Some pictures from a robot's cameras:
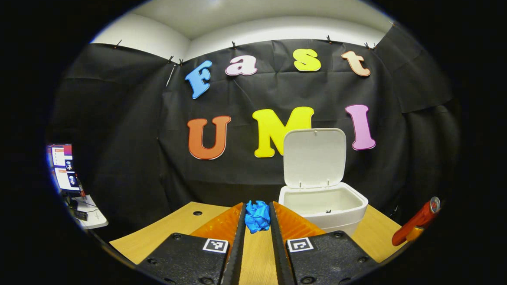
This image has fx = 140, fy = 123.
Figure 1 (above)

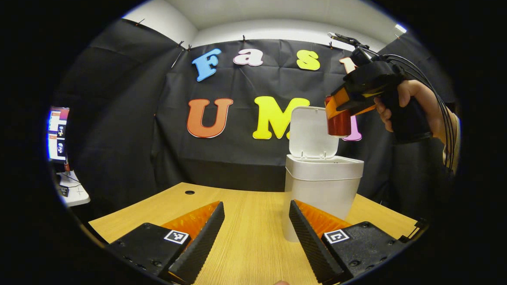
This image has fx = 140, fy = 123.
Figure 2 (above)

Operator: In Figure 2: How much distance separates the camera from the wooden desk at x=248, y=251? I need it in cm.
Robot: 23.9
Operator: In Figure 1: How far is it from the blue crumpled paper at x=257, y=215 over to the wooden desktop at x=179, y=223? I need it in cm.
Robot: 60.6
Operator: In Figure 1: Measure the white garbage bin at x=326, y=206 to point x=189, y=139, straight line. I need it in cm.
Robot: 79.8
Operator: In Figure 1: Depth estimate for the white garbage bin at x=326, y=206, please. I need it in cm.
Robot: 33.8
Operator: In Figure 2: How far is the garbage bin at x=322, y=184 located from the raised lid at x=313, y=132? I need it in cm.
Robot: 23.2
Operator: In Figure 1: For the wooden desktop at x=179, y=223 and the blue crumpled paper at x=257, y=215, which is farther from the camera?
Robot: wooden desktop
